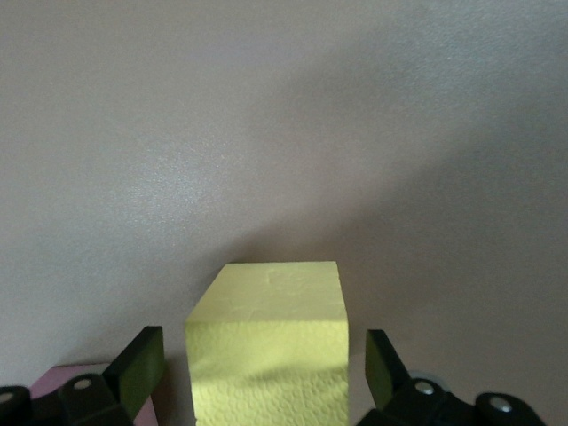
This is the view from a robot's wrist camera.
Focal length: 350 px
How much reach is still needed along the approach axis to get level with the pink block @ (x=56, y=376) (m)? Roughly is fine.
0.03 metres in the pointing direction.
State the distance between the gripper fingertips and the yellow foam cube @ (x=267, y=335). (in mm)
Looks like 43 millimetres.
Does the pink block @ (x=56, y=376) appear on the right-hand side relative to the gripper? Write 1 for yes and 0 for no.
0
